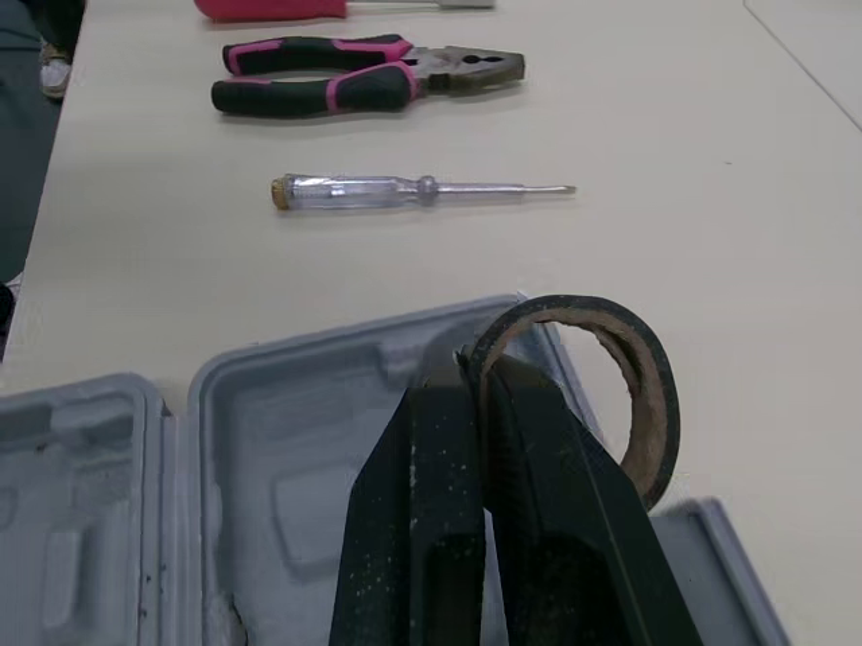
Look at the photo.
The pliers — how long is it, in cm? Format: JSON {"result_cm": 15.7}
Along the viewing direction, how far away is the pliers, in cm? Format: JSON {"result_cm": 25.5}
